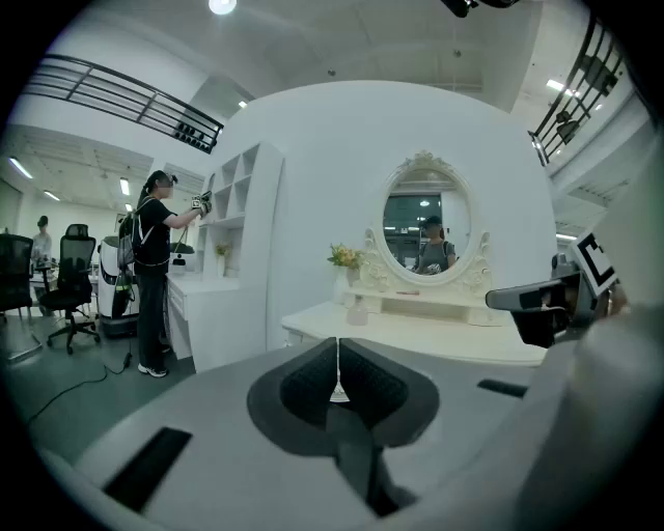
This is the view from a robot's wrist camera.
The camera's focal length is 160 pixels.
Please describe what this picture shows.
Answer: A wide-angle view from a gripper shows a bright indoor space with a white vanity and ornate mirror against a curved wall, while a person in dark clothing stands at a white shelving unit to the left.
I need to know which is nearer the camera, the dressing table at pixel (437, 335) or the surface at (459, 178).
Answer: The dressing table at pixel (437, 335).
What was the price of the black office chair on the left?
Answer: The photo cannot show its price.
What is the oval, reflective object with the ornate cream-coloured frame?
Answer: A mirror.
